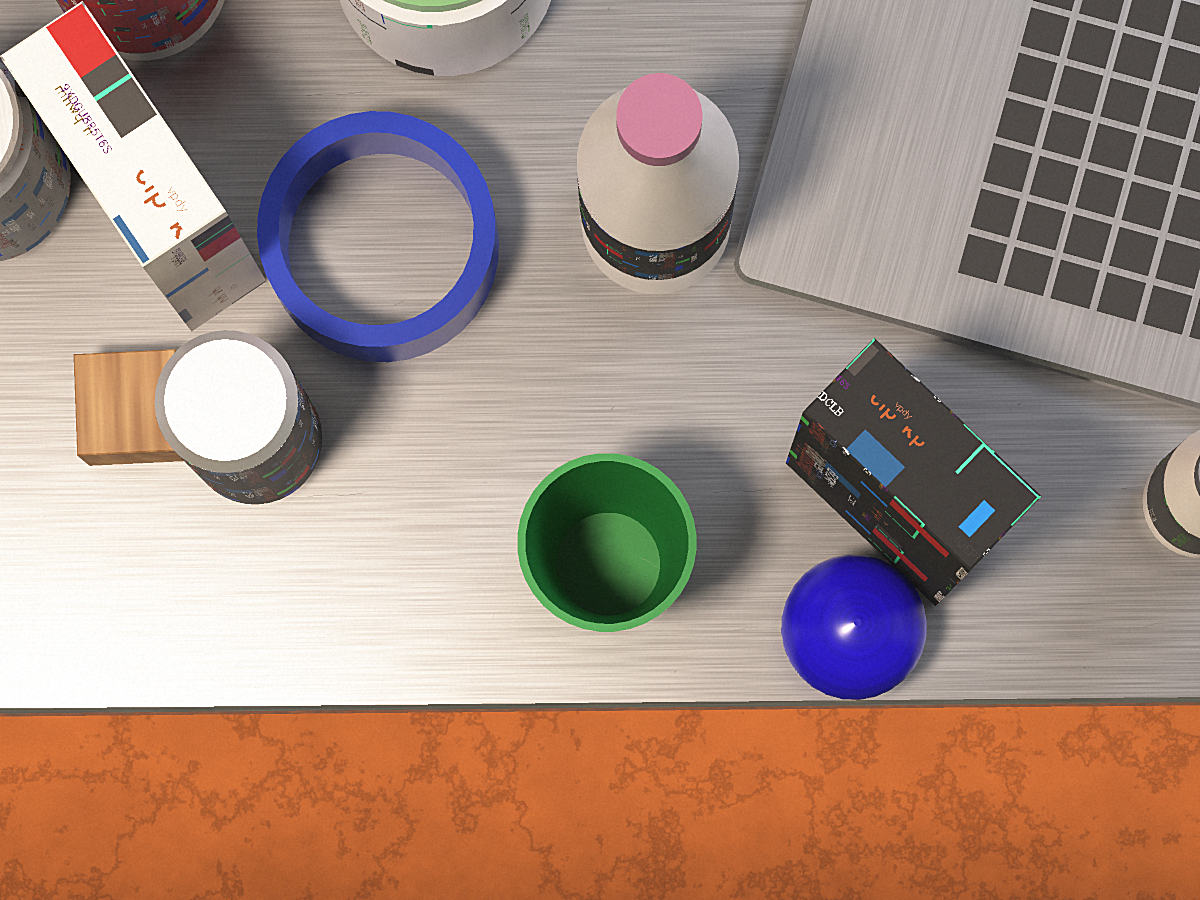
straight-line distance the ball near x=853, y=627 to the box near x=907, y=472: 0.13 m.
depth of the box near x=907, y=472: 1.56 m.
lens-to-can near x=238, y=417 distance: 1.61 m.
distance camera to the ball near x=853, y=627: 1.68 m.
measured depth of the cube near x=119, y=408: 1.71 m.
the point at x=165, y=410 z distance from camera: 1.61 m.
